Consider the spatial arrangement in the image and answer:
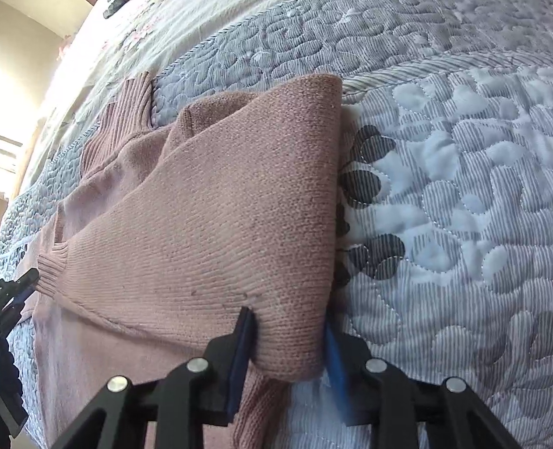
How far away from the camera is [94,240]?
0.829 feet

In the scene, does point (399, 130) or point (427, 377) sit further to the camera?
point (399, 130)

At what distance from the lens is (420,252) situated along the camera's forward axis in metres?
0.101

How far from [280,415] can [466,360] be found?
91 mm

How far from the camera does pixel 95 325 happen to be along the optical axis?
21.7cm

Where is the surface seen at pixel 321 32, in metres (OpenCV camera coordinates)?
(0.033, -0.156, 0.173)

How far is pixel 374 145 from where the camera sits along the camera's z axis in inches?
5.06

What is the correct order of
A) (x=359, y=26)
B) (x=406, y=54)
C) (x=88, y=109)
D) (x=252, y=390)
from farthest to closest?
(x=88, y=109), (x=359, y=26), (x=406, y=54), (x=252, y=390)

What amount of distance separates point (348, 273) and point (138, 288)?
0.522 ft

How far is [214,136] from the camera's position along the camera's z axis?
0.521 ft

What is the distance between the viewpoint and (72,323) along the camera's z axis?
9.67 inches

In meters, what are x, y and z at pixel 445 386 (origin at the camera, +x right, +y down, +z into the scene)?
(0.051, 0.048, 0.058)

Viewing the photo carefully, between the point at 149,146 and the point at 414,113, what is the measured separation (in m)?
0.213

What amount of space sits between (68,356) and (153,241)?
0.773ft

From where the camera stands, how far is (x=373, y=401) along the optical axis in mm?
62

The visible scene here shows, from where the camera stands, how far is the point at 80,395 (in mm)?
206

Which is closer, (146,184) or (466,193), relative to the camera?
(466,193)

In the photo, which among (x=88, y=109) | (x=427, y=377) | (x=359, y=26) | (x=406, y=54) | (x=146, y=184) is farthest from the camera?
(x=88, y=109)

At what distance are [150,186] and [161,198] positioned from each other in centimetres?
2.3

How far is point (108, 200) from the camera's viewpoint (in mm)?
268

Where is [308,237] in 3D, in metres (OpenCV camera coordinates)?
(0.014, 0.005, 0.114)

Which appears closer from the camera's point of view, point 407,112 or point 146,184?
point 407,112

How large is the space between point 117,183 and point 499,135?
33.0 centimetres
